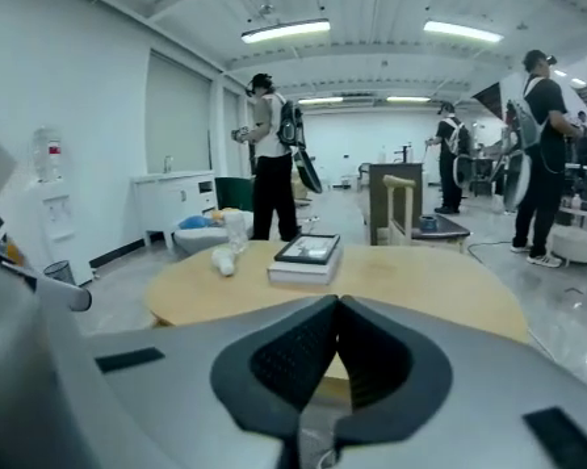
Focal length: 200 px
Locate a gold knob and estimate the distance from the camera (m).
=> Not in frame
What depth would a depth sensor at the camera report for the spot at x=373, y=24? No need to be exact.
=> 1.7 meters
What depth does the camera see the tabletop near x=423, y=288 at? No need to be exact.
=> 0.4 meters
